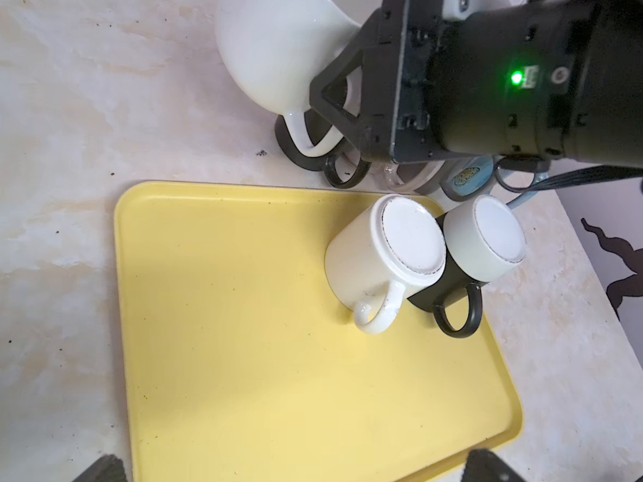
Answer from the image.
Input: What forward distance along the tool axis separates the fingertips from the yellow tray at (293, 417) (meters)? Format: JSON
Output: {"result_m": 0.148}
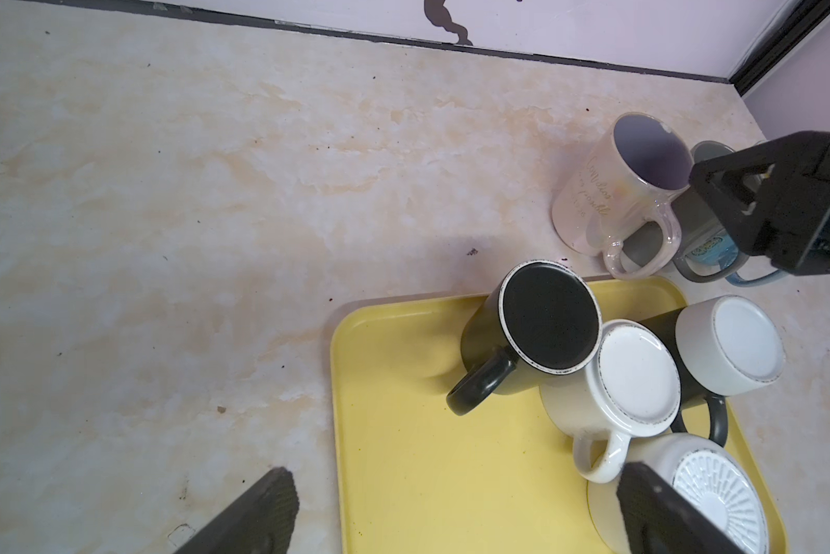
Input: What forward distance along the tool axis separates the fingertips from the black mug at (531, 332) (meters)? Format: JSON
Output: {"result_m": 0.137}
